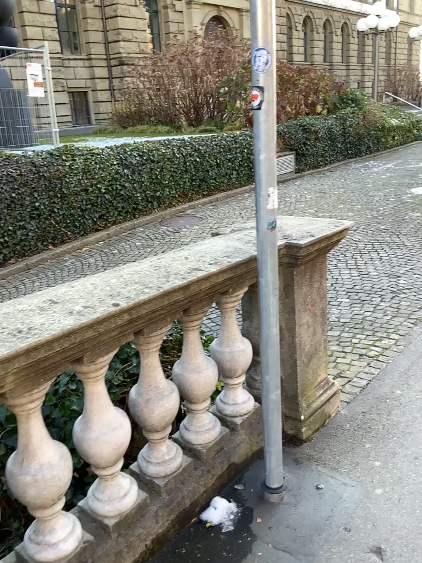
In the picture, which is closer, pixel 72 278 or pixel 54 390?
pixel 72 278

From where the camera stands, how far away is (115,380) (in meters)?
1.96

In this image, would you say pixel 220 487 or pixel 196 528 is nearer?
pixel 196 528

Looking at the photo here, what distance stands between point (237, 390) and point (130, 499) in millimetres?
777

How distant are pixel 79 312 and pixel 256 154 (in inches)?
31.3

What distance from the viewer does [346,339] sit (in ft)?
12.7

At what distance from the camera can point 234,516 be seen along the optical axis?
211 centimetres

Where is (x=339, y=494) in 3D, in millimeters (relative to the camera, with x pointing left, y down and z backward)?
(-553, 920, -2237)

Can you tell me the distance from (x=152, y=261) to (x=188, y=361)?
47 cm

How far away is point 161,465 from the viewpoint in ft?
6.74

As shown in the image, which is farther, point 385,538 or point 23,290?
point 385,538

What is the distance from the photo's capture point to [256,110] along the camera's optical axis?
1.67 m

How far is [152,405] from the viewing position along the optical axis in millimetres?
1975

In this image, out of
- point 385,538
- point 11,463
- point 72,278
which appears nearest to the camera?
point 11,463

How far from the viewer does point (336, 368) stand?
134 inches

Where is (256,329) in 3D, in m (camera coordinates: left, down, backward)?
(-0.23, 0.24, -2.55)

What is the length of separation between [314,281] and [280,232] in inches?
14.5

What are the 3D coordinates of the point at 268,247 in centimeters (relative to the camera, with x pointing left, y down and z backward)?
(-23, -14, -201)

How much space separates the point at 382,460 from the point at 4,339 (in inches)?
74.6

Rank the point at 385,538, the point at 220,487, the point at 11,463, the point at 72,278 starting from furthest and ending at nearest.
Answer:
the point at 220,487 → the point at 385,538 → the point at 72,278 → the point at 11,463

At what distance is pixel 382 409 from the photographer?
2871 mm

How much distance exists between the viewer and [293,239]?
7.76ft

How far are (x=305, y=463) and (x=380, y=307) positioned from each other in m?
2.31
